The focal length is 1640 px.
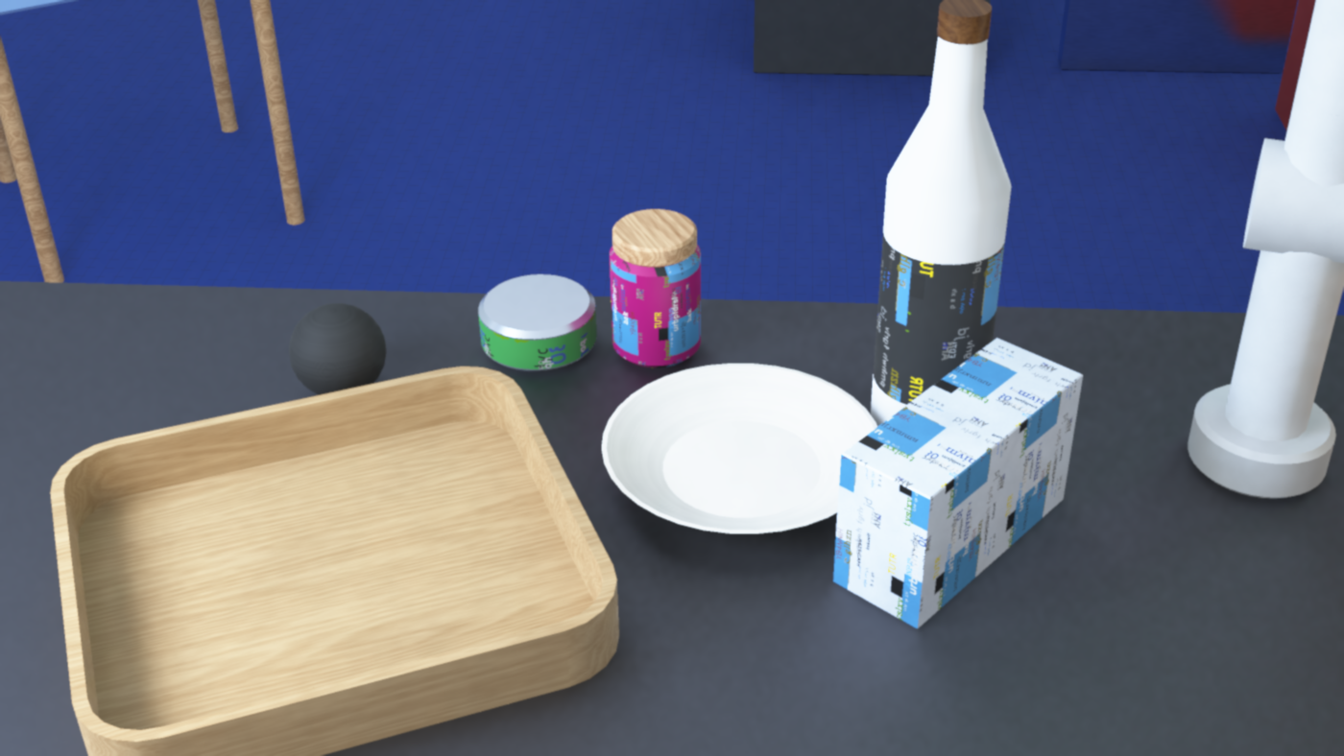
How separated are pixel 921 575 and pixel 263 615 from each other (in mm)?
386

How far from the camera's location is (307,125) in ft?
9.63

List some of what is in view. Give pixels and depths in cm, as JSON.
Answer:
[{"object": "ball", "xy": [337, 348], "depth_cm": 111.5}, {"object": "jar", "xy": [656, 288], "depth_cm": 113.9}]

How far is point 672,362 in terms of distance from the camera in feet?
3.86

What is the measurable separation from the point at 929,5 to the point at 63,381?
2.14 m

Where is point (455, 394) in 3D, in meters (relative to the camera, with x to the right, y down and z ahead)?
(-0.147, 0.011, 1.115)

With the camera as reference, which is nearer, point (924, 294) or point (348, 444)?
point (924, 294)

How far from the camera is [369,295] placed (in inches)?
50.04

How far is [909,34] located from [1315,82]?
2153 mm

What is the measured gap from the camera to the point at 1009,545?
40.05 inches

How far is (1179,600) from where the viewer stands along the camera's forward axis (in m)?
0.98

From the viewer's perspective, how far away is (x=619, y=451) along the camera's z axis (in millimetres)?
1073

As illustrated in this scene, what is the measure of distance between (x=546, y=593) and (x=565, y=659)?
0.259 feet

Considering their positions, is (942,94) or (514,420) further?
(514,420)

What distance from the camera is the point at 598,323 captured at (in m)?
1.23

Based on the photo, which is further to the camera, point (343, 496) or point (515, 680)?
point (343, 496)

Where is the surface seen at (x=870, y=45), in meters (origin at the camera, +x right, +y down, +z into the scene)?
(0.367, -0.616, 3.044)

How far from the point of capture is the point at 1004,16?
330.3 cm
